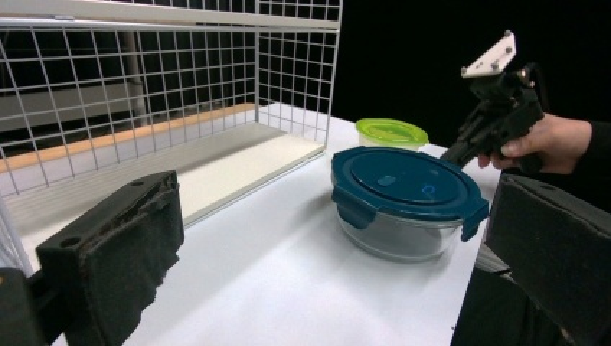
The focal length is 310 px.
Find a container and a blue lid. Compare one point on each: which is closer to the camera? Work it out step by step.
Container: pixel (382, 133), depth: about 45.7 cm
Blue lid: pixel (395, 182), depth: about 30.0 cm
Depths: 30.0 < 45.7
Closer: blue lid
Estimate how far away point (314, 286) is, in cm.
26.8
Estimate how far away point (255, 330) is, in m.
0.225
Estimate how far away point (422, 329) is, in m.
0.238
